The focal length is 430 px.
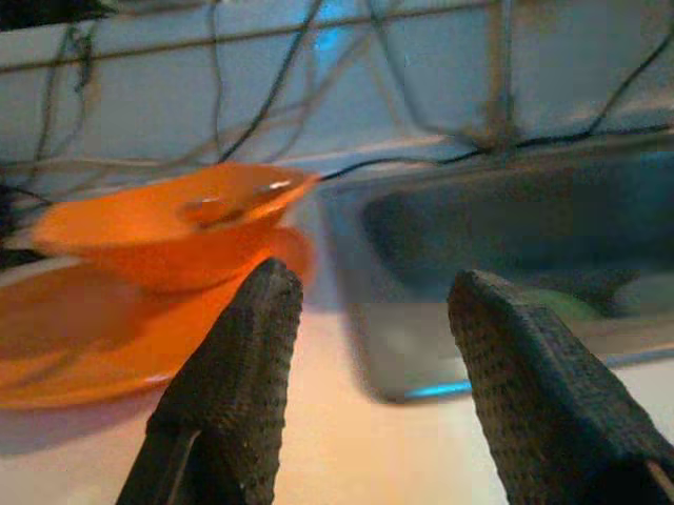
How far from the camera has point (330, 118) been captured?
58.3 cm

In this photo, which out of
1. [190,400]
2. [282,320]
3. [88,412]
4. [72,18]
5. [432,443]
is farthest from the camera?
[72,18]

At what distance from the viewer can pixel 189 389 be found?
6.3 cm

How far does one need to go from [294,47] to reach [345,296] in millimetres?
387

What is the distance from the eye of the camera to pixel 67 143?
0.555 m

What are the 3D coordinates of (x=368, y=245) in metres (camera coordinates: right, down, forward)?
(0.021, -0.005, 0.356)

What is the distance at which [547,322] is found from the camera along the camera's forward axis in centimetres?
7.3

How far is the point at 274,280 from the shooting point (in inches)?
3.52

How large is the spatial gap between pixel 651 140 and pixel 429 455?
60.5 centimetres

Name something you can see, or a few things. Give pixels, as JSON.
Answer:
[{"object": "orange bowl", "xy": [174, 226]}]

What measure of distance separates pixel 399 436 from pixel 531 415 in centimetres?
11.4

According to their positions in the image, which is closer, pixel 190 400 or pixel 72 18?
pixel 190 400

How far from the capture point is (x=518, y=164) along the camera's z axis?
557 mm

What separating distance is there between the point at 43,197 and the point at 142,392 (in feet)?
1.642

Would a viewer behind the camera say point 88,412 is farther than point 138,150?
No

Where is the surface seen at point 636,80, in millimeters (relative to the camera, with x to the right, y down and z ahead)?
(418, -244, 602)

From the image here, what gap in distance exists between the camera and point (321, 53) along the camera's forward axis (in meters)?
0.541

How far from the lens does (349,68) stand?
21.91 inches
